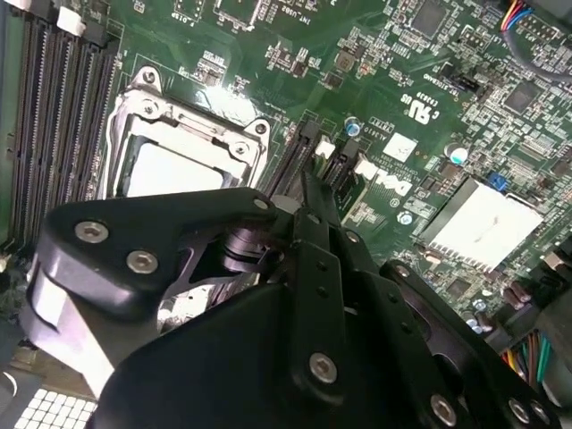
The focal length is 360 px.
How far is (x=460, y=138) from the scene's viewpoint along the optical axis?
0.173 meters

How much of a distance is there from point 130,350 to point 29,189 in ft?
0.571

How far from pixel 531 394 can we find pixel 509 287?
0.156 metres

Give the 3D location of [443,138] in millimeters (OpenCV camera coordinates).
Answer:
(79, -36, 174)

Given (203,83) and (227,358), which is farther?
(203,83)

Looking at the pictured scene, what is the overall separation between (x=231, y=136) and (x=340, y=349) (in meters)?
0.125

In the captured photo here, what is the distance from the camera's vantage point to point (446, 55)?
154 mm

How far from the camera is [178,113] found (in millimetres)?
166

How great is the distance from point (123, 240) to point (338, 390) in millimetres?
53

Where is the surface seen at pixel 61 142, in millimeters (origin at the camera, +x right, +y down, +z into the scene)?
(-113, -35, 178)

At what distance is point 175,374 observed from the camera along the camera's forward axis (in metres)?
0.059

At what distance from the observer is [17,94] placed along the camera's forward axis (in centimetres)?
16.6

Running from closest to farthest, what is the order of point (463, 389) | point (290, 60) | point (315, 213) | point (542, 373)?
point (463, 389)
point (315, 213)
point (290, 60)
point (542, 373)

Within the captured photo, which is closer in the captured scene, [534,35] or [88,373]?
[88,373]

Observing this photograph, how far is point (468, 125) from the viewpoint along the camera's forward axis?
17.0 centimetres

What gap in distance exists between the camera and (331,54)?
156 millimetres

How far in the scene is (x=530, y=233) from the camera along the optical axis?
0.202 m

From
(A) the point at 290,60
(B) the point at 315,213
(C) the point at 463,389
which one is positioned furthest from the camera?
(A) the point at 290,60

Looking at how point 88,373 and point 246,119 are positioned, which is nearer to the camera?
point 88,373

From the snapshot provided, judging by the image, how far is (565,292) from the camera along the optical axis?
0.191m

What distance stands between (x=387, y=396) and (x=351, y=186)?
108 mm

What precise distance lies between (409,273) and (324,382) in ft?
0.239

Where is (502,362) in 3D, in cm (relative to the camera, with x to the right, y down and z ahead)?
(6.0, 4.2, 9.7)
